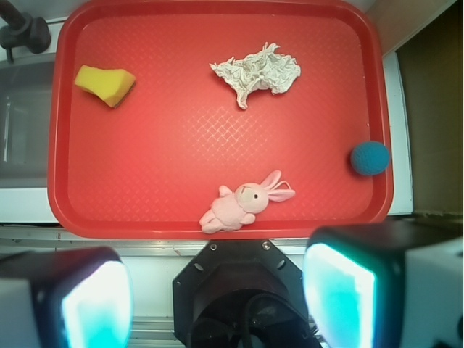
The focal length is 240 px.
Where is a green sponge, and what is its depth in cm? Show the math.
Pixel: (105, 83)
Edges: (82, 66), (126, 94)
Apparent span = sqrt((126 - 82)**2 + (94 - 66)**2) = 52 px
True span ~ 5.9 cm
Depth = focal length * true span / apparent span = 240 * 5.9 / 52 = 27.2 cm
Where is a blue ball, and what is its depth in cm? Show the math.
Pixel: (370, 158)
Edges: (350, 159), (390, 159)
Apparent span = 390 - 350 = 40 px
True span ~ 4.3 cm
Depth = focal length * true span / apparent span = 240 * 4.3 / 40 = 25.8 cm
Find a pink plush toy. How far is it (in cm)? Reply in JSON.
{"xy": [243, 203], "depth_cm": 25.3}
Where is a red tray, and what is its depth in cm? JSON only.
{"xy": [167, 196], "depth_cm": 28.1}
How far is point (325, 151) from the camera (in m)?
0.288
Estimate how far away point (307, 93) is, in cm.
29.1
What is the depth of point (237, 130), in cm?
28.7
